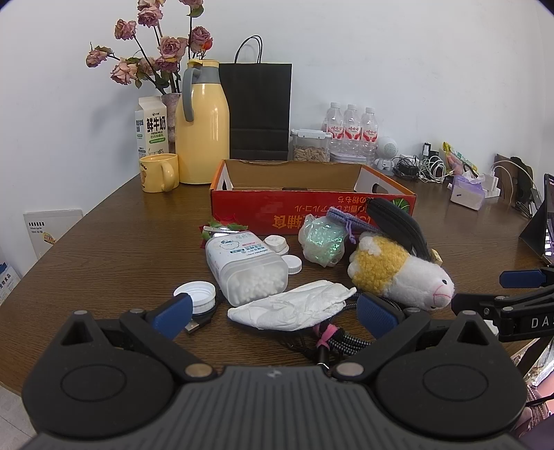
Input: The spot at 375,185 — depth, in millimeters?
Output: 515 mm
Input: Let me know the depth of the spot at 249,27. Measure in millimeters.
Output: 638 mm
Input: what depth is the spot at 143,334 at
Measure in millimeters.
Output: 73 mm
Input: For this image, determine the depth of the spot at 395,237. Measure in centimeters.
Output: 24 cm
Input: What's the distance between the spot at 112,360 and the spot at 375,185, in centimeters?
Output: 54 cm
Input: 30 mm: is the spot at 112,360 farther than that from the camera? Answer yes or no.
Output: yes
